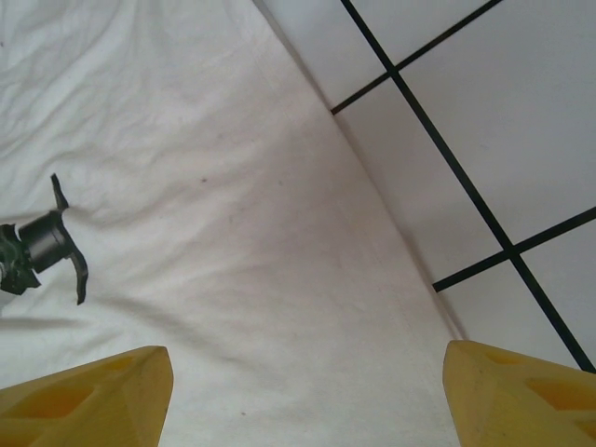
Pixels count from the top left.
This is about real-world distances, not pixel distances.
Let me check the distance from the spot at (x=113, y=289) to the spot at (x=472, y=423). A rough figure will do.
=> 22 centimetres.
Let me check the distance from the spot at (x=536, y=183) to the spot at (x=52, y=125). A rough figure will do.
=> 34 centimetres.
Let me check the distance from the spot at (x=411, y=98) to the spot at (x=473, y=236). A rough figure will do.
=> 7 centimetres.
how far away is the spot at (x=113, y=289) from the camera in this shot
A rough figure will do.
=> 24 centimetres.
